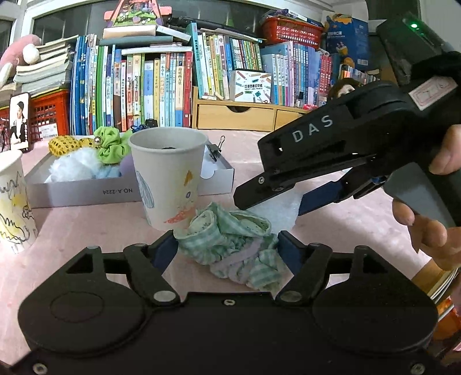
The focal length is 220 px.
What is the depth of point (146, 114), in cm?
57.5
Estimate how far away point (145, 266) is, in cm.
7.6
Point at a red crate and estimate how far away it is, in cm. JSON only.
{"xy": [277, 30], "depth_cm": 57.1}
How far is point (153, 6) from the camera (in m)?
0.460
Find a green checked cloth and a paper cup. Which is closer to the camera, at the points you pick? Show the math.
Green checked cloth: at (236, 242), depth ≈ 13.4 cm
Paper cup: at (167, 173), depth ≈ 16.9 cm
Comparison: 13.4 < 16.9
Answer: green checked cloth
